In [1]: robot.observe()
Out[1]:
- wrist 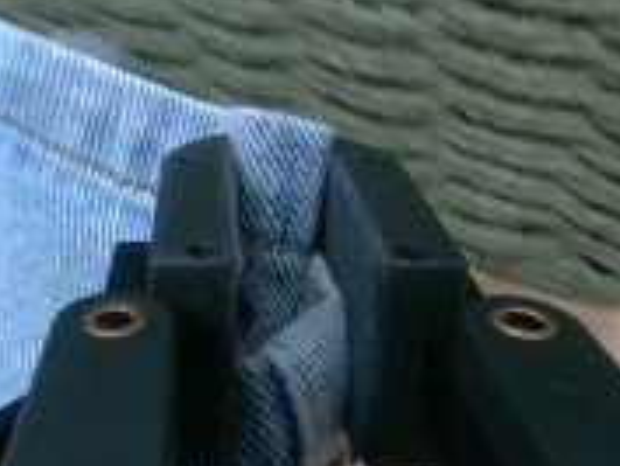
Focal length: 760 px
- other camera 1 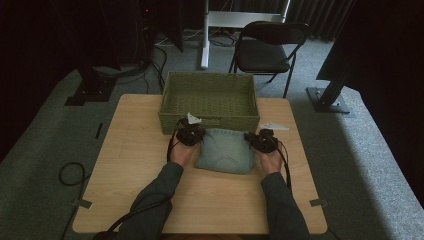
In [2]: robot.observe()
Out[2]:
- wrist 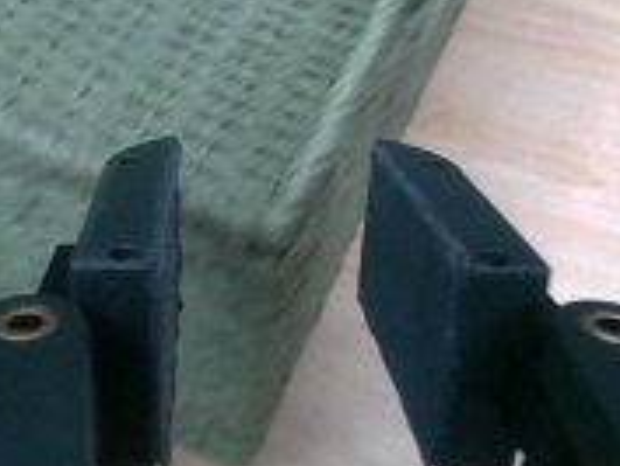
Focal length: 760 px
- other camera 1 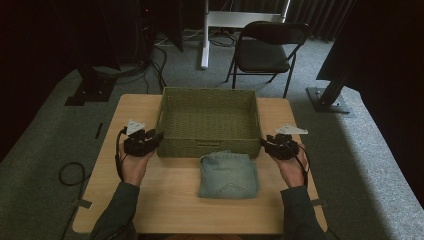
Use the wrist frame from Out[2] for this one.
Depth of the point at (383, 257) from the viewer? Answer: around 10.0 cm
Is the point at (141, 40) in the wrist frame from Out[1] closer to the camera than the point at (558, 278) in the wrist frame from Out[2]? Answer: yes
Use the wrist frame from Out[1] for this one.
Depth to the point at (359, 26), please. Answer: around 14.0 cm
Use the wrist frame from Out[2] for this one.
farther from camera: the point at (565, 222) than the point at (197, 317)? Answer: yes
